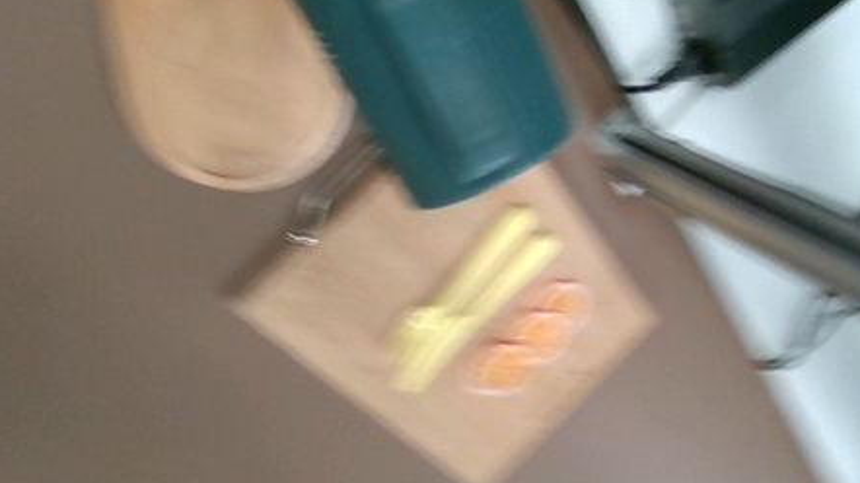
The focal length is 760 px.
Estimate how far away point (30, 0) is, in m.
0.401
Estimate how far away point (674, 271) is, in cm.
75.9
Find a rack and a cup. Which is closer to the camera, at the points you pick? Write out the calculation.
Rack: pixel (226, 22), depth ~ 44.5 cm
Cup: pixel (434, 57), depth ~ 22.0 cm
Comparison: 22.0 < 44.5
Closer to the camera: cup
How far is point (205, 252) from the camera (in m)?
0.508
